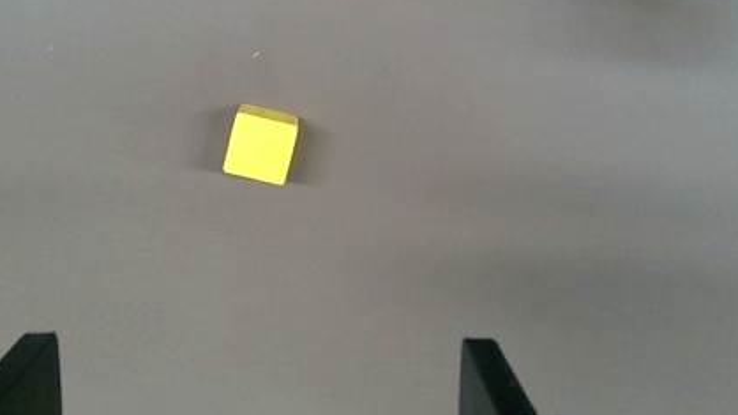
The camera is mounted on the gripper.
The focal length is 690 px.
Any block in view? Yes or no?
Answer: yes
